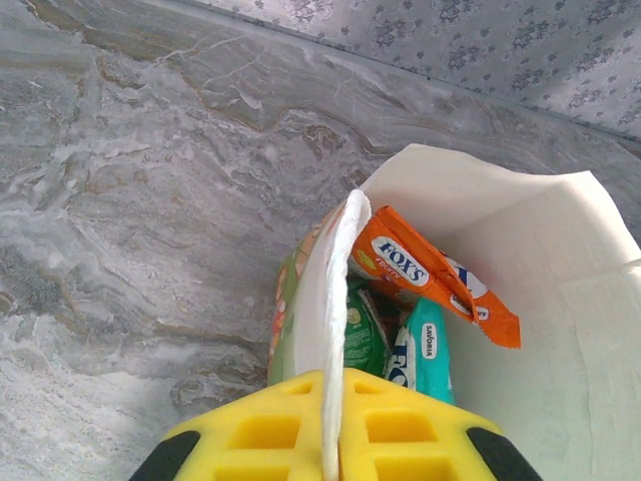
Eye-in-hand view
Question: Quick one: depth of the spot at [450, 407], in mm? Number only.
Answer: 69

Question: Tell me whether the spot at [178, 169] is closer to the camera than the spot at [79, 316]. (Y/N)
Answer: N

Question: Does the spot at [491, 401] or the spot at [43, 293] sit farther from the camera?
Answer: spot at [43, 293]

